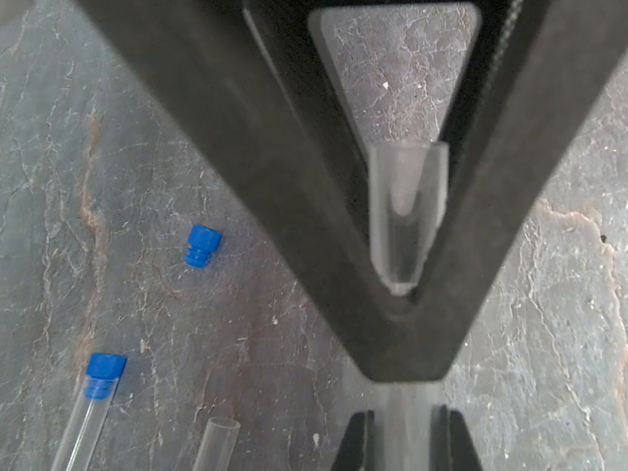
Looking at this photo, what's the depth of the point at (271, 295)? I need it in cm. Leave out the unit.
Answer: 22.8
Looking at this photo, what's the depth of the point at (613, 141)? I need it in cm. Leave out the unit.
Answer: 17.2
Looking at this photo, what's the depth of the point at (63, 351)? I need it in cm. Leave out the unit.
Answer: 27.4
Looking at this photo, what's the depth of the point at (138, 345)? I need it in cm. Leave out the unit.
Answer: 25.5
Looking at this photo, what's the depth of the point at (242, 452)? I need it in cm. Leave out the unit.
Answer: 21.2
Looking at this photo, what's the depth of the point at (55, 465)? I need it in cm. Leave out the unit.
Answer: 25.3
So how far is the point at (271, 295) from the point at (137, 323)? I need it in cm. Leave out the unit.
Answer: 8.3
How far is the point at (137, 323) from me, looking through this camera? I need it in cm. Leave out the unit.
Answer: 25.9
